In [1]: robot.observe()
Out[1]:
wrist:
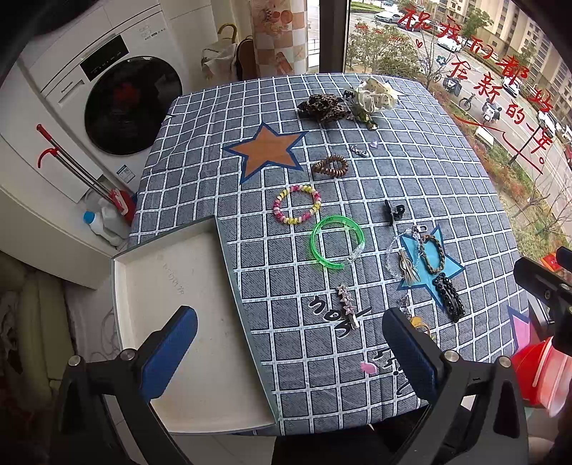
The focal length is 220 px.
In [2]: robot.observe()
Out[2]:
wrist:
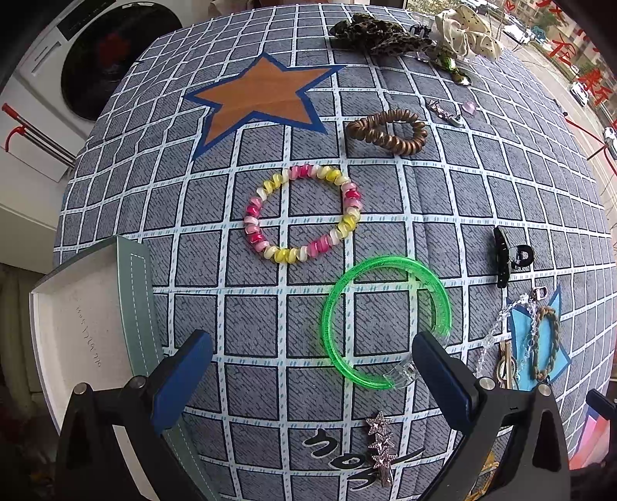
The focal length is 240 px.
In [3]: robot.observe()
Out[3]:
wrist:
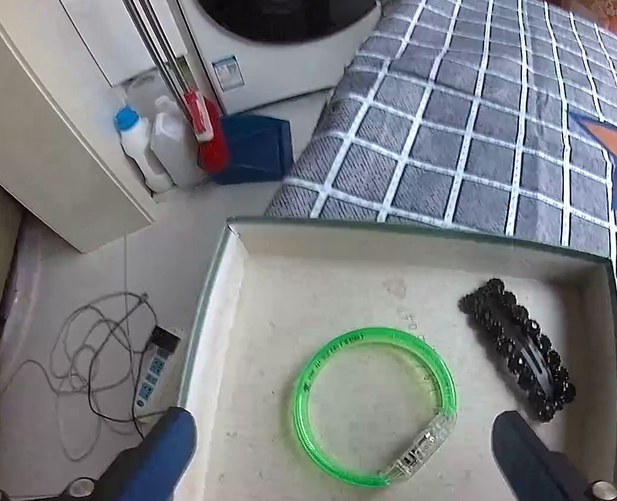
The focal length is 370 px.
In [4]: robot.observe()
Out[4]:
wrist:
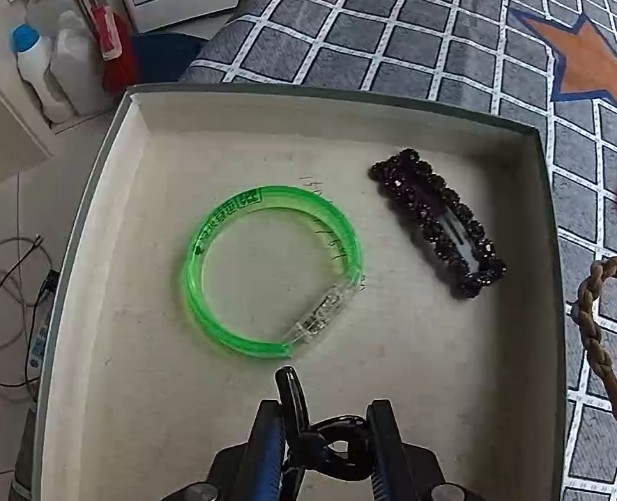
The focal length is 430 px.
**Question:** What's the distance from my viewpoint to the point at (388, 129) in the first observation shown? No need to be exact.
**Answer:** It's about 15 inches away.

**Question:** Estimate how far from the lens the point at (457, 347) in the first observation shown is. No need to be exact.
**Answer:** Roughly 9 inches from the viewpoint.

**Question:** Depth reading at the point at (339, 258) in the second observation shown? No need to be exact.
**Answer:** It's roughly 6 inches from the lens.

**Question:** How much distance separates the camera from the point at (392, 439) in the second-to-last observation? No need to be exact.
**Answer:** Approximately 6 inches.

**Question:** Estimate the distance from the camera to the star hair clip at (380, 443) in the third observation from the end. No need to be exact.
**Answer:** 4 inches, roughly.

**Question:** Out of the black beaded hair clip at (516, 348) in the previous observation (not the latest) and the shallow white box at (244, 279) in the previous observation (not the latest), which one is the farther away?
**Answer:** The shallow white box is further.

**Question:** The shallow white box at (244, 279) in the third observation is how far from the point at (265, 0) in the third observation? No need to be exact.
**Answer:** Roughly 34 inches.

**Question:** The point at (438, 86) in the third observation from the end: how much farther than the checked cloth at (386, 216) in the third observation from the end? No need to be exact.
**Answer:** 1 inch.

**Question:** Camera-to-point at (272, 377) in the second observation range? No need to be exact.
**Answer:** Its depth is about 5 inches.

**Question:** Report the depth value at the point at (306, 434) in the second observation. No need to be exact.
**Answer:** Around 5 inches.

